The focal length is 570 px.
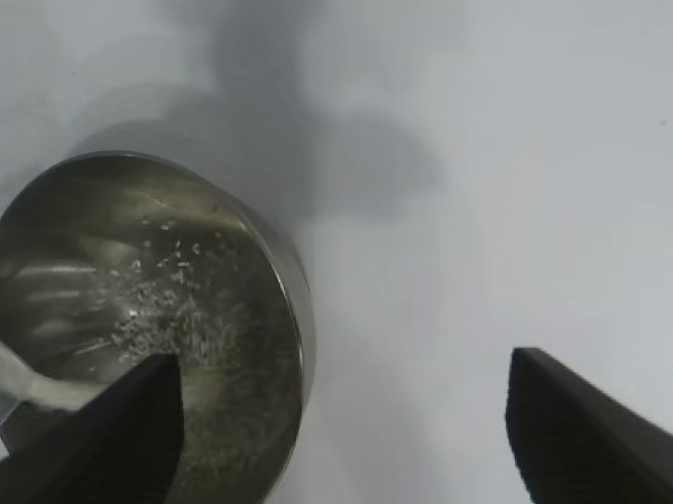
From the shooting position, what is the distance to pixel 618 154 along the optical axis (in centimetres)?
29.3

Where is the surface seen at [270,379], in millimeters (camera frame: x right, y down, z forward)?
(-39, 77, 347)

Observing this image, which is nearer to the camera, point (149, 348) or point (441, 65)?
point (441, 65)

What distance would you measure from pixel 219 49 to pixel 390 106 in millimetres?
115

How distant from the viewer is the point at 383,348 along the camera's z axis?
0.333 meters

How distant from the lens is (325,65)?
0.335 m

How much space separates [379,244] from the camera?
33.1cm

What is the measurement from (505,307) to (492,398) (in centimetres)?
5.0

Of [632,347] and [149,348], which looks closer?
[632,347]

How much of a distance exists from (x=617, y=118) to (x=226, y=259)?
0.231 m

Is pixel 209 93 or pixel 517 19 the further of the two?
pixel 209 93

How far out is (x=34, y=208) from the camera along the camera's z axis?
11.82 inches

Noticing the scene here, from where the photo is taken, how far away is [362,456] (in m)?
0.340

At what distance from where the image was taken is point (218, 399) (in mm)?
359

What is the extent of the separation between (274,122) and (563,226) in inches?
6.87

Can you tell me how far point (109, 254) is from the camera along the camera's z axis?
35.1 cm

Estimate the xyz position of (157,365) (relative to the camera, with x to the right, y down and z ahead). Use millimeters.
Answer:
(-34, 22, 111)

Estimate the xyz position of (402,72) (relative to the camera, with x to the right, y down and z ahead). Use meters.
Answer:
(0.037, -0.101, 0.322)

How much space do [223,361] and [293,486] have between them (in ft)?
0.286

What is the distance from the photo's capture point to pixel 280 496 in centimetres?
35.6

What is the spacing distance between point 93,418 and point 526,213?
0.854ft
